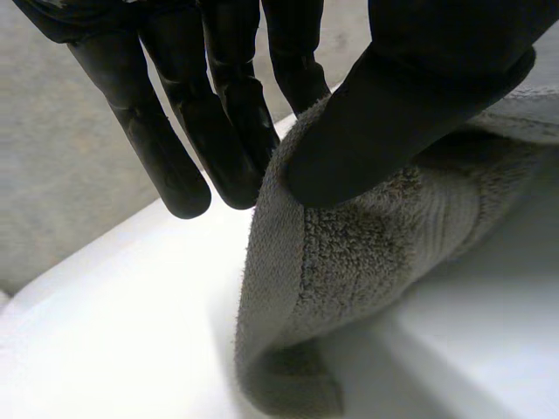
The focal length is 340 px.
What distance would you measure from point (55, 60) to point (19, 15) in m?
0.07

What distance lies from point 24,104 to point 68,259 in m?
0.26

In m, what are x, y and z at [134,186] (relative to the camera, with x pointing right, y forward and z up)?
(-0.266, 0.622, 0.048)

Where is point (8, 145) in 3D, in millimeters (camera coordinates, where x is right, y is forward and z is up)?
(-430, 537, 106)

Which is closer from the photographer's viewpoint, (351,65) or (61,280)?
(61,280)

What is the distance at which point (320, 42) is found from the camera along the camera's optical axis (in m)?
0.68

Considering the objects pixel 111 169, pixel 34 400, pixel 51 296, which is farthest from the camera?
pixel 111 169

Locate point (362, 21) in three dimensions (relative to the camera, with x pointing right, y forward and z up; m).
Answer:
(0.168, 0.700, 0.394)

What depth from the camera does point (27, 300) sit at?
525 millimetres

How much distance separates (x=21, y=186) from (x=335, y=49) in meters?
0.63

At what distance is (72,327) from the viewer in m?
0.37

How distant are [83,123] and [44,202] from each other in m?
0.15

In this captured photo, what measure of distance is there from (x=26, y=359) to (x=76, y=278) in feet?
0.50

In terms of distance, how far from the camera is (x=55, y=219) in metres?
0.59

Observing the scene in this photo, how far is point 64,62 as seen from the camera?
0.54 metres

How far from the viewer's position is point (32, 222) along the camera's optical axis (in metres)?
0.58

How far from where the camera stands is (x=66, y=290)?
0.48m

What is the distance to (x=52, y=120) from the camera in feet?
1.81

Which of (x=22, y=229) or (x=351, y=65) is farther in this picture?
(x=351, y=65)

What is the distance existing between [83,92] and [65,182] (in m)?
0.15

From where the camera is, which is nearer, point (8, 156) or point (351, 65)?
point (8, 156)

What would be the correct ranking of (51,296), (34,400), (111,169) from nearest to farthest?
(34,400)
(51,296)
(111,169)

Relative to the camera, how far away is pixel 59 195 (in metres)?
0.58
